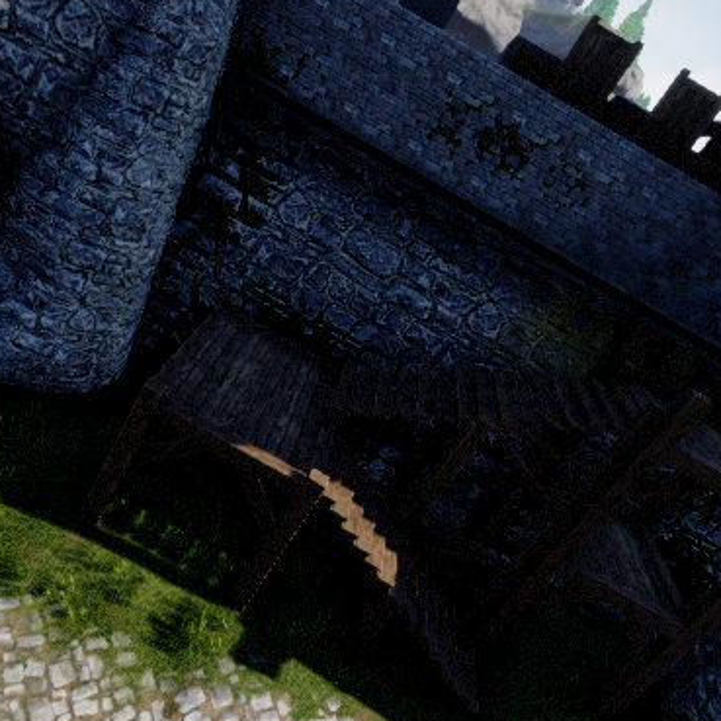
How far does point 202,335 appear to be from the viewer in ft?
39.4

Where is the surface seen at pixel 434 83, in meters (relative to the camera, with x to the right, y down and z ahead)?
(1.46, -5.53, 11.78)

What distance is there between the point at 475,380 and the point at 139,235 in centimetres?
729

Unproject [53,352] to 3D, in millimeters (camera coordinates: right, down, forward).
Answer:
(-6244, -229, 12512)

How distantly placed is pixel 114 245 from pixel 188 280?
3.15 m

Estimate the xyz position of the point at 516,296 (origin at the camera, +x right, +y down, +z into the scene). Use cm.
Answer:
(348, -154, 1411)

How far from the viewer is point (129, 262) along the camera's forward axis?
1221 cm

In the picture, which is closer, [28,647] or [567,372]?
[28,647]

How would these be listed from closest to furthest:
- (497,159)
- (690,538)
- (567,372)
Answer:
(497,159), (567,372), (690,538)

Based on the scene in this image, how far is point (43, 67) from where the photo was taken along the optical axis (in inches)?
415

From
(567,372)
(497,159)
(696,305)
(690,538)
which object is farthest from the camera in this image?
(690,538)

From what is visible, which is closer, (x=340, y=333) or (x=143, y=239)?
(x=143, y=239)

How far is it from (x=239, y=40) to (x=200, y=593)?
10.5 m

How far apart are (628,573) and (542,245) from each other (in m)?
6.92

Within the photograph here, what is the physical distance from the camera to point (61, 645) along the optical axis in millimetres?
9786

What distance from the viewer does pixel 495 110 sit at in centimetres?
1191

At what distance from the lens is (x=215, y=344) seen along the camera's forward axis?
1209 centimetres

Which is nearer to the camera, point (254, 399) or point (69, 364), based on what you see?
point (254, 399)

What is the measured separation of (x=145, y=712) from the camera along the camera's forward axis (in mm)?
9690

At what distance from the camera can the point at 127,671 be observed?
393 inches

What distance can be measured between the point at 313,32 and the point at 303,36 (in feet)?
0.69

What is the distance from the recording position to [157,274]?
48.6 feet

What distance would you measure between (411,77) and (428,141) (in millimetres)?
1316
